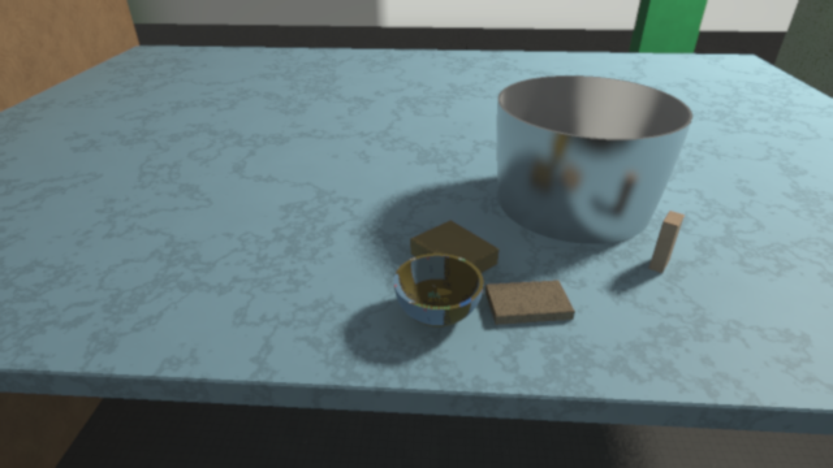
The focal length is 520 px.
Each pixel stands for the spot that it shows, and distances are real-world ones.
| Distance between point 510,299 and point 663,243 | 174 mm |
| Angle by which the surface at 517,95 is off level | 88 deg |
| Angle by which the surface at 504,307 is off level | 0 deg |
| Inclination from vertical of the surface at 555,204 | 6 deg |
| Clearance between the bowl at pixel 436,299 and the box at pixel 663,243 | 196 mm |
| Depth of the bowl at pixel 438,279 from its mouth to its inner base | 36 mm |
